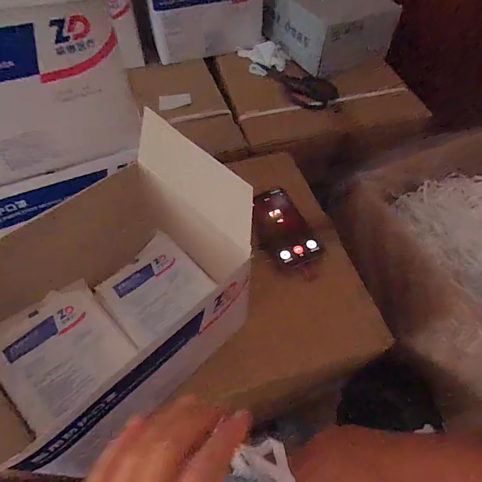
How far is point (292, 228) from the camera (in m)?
0.575
